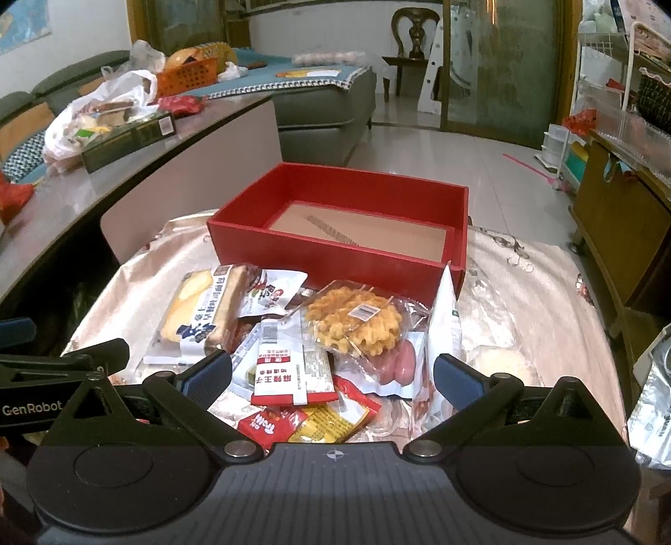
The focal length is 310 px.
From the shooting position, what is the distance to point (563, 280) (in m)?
0.333

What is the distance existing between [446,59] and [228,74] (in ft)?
3.815

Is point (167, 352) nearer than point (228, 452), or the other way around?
point (228, 452)

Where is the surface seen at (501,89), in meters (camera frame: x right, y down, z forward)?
(0.953, -1.114, 1.346)

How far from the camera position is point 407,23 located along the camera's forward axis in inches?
78.19

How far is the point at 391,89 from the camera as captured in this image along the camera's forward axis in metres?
2.444

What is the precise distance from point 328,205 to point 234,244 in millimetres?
181

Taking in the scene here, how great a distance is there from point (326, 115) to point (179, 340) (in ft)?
2.534

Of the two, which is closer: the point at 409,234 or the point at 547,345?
the point at 547,345

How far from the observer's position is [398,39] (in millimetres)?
2106

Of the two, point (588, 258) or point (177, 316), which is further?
point (588, 258)

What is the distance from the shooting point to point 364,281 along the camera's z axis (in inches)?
11.61

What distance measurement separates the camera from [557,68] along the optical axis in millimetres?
1093

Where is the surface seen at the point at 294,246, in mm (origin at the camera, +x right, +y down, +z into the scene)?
(-40, -37, 305)

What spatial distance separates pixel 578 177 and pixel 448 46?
1.020 metres

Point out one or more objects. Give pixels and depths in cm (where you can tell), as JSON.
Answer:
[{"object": "tall white packet", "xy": [445, 327], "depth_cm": 21.3}, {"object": "red box", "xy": [336, 235]}, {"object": "red-and-white sachet", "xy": [294, 369], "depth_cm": 22.7}]

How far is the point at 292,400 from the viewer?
20.9 cm

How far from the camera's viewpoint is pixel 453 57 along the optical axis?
1.357 m
